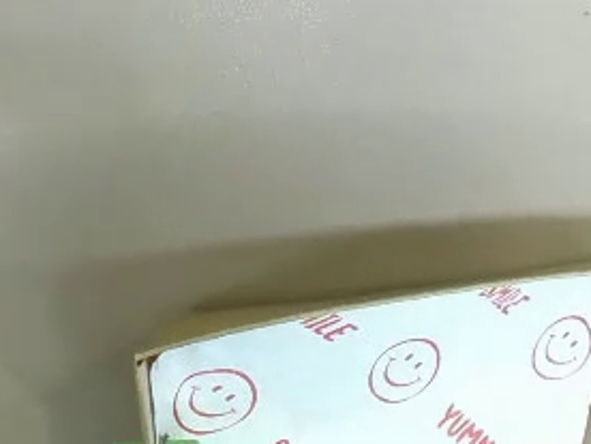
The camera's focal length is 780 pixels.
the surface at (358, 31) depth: 6 in
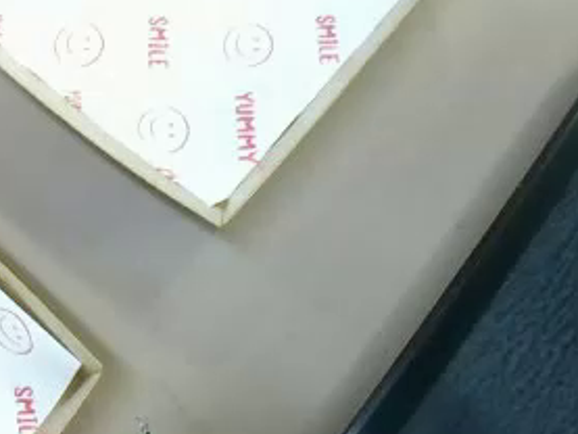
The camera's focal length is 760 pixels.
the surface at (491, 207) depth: 10 in
